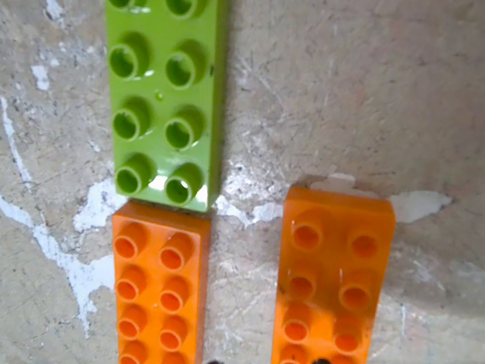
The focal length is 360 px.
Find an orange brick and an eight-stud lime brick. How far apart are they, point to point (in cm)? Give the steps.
Orange brick: at (338, 229), depth ≈ 9.9 cm
Eight-stud lime brick: at (167, 0), depth ≈ 8.7 cm
Offset in the image plane ≈ 7.0 cm
Depth offset = 9.9 - 8.7 = 1.2 cm
Distance = sqrt(offset in the image plane^2 + depth offset^2) = sqrt(7.0^2 + 1.2^2) = 7.1 cm
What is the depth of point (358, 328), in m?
0.11
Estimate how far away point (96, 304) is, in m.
0.15
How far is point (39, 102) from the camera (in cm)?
12.1
